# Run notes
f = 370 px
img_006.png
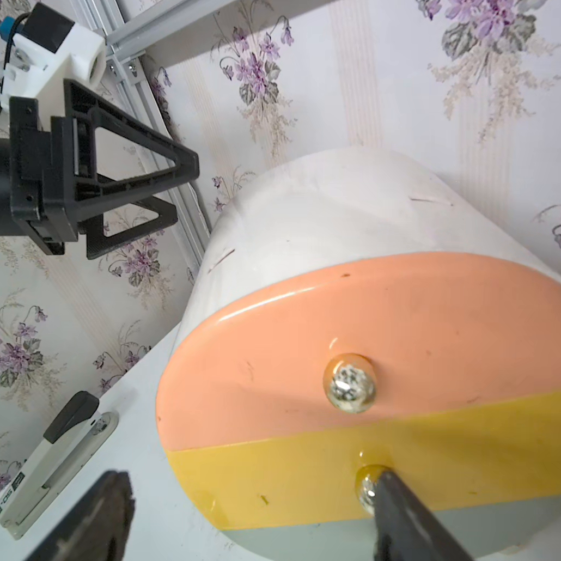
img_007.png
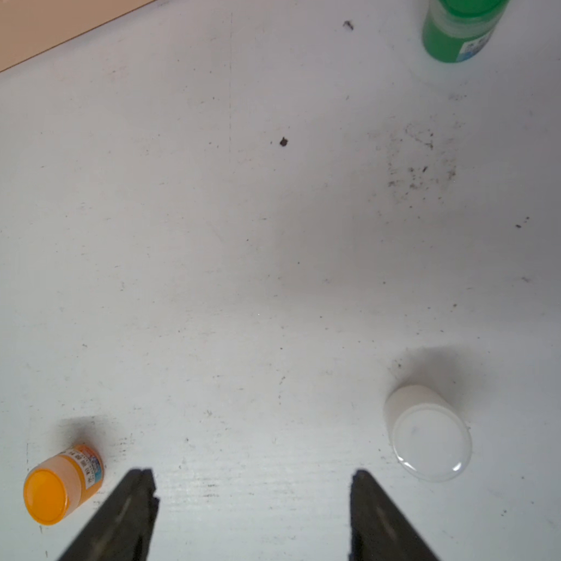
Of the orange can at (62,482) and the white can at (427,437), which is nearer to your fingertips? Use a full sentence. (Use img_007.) Among the orange can at (62,482) and the white can at (427,437), the end effector's fingertips are closer to the white can.
